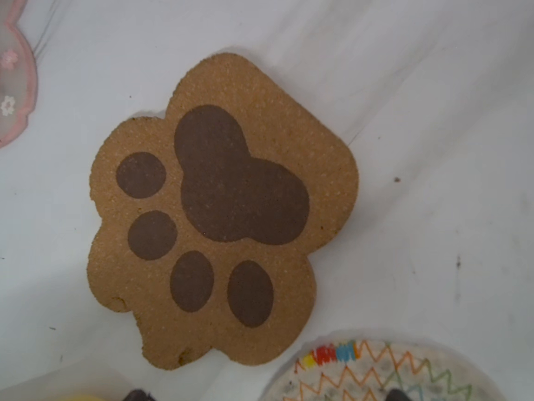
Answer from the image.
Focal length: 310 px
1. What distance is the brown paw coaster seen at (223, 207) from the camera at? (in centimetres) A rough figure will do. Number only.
13
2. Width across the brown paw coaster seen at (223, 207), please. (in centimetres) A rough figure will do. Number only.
12
